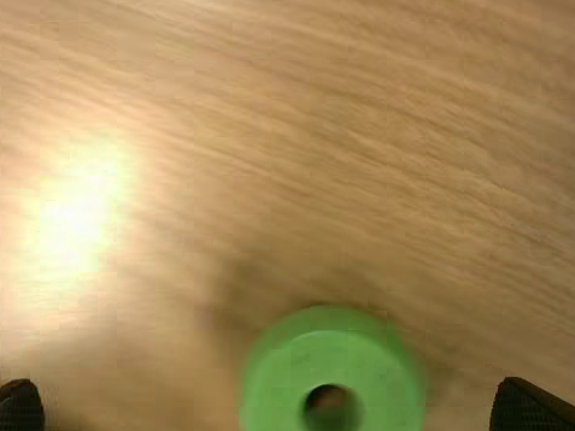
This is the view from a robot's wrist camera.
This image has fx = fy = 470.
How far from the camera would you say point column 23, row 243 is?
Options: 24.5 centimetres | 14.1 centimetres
14.1 centimetres
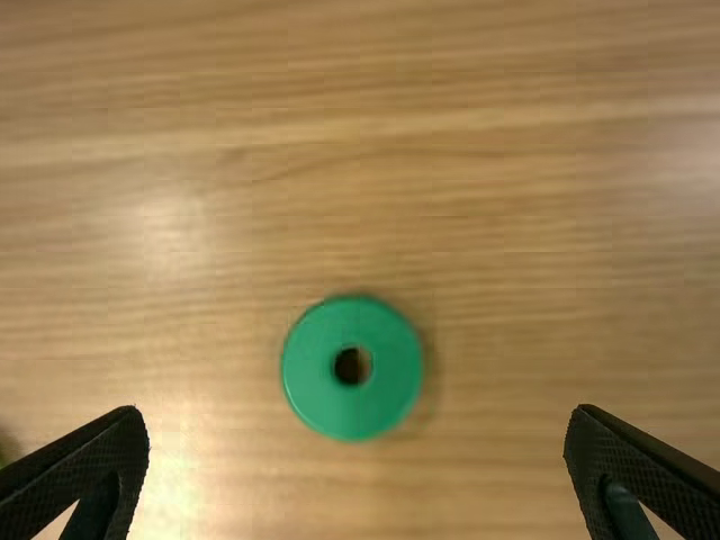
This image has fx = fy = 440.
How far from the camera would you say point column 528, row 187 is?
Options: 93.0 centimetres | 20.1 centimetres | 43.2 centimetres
20.1 centimetres
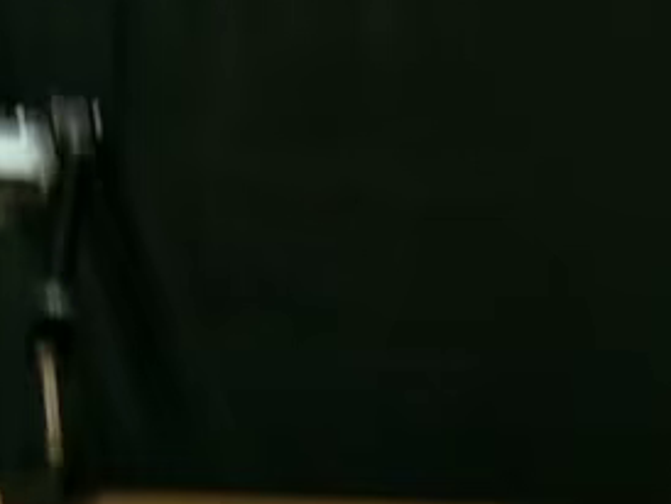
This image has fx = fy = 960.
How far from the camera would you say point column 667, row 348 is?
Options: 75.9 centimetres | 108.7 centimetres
75.9 centimetres
